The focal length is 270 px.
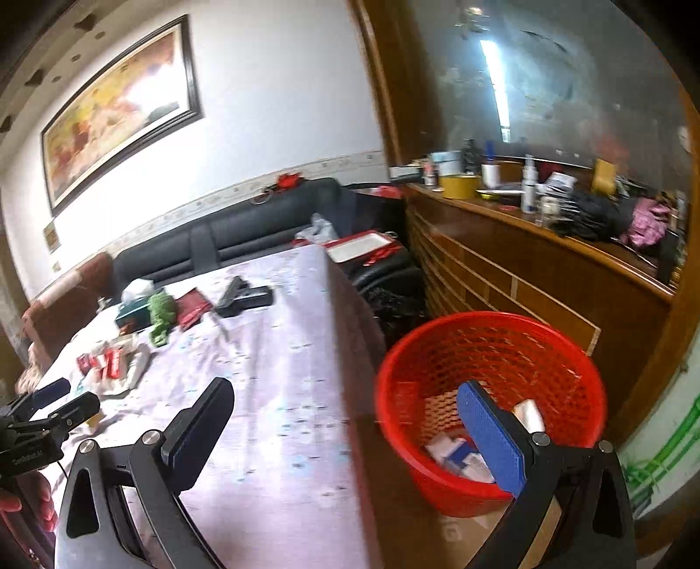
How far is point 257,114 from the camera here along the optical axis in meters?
1.339

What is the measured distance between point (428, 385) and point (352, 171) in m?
1.591

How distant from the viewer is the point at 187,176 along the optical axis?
146.6 cm

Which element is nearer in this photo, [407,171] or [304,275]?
[304,275]

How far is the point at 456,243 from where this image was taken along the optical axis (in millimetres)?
643

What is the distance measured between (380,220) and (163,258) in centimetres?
138.0

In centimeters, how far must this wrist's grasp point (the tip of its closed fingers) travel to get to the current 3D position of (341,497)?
12.3

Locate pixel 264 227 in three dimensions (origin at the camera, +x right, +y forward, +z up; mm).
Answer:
(-457, 1438, 425)

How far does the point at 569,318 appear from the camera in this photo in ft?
1.067

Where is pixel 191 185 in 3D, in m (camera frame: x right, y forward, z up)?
(-1.053, 1.503, 0.804)

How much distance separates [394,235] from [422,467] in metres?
1.256

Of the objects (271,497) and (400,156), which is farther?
(400,156)

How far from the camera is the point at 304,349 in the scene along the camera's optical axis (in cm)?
33.3

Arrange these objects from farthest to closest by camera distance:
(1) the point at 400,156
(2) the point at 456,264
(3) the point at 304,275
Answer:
(1) the point at 400,156 → (2) the point at 456,264 → (3) the point at 304,275

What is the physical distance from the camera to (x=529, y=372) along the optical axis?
251mm

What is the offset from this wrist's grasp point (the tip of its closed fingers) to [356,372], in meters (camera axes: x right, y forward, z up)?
(0.014, 0.217, -0.056)

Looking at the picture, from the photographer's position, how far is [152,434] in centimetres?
6.0

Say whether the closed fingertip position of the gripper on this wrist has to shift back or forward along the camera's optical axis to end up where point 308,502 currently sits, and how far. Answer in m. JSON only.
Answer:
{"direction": "forward", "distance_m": 0.036}

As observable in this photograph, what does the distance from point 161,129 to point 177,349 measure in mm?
1813

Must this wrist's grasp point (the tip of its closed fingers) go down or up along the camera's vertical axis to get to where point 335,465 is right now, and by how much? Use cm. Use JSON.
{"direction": "down", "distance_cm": 10.0}

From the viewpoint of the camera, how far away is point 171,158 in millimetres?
1380

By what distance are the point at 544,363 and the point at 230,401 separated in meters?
0.299

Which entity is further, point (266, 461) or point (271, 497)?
point (266, 461)

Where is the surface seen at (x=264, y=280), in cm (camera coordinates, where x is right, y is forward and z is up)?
(-17.6, 56.4, 4.8)

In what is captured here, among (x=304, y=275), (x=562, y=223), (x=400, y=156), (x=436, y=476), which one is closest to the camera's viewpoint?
(x=436, y=476)

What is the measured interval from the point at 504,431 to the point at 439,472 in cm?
9.4

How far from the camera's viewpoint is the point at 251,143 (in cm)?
143.2
